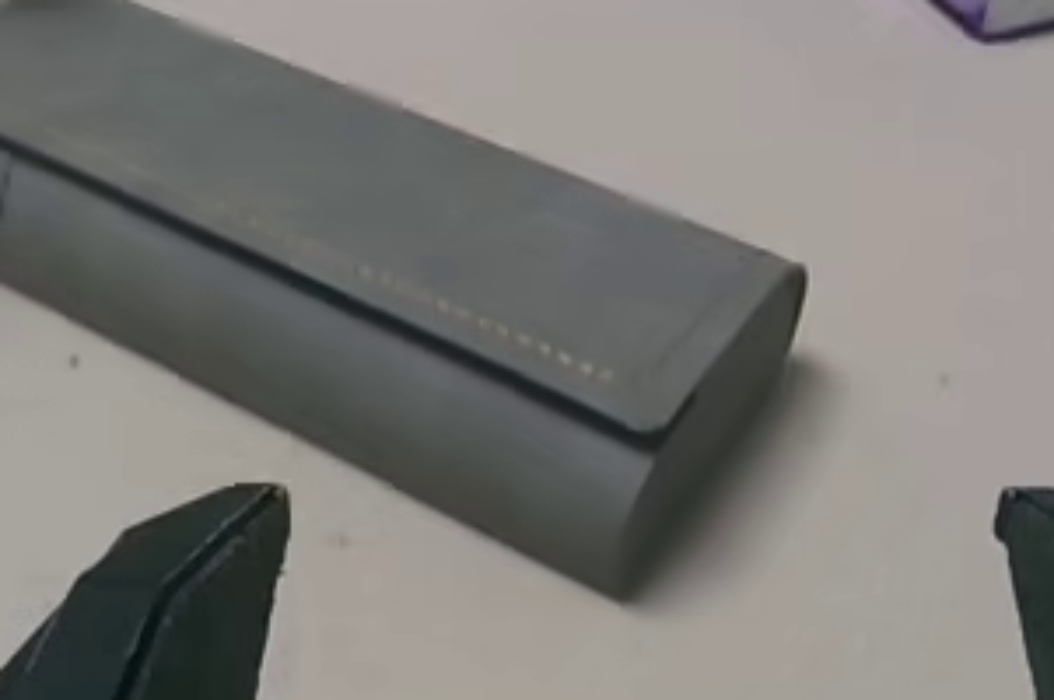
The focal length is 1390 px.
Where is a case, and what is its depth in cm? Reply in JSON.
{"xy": [341, 274], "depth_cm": 20.5}
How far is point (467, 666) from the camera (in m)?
0.190
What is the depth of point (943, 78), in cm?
29.8
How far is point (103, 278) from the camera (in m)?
0.223
